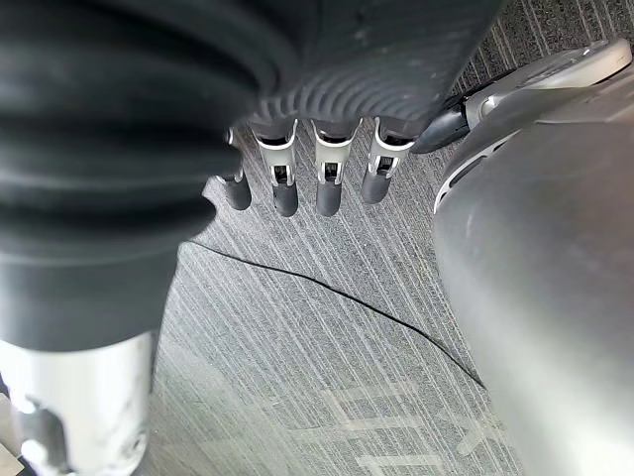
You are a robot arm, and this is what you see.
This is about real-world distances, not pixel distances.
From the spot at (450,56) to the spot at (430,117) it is 3.1 centimeters.
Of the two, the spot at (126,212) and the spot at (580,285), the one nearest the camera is the spot at (126,212).
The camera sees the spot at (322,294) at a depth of 75.1 centimeters.
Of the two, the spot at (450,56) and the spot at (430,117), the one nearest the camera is the spot at (450,56).
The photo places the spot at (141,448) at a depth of 8.5 centimeters.
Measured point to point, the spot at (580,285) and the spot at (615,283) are 1.3 centimeters apart.
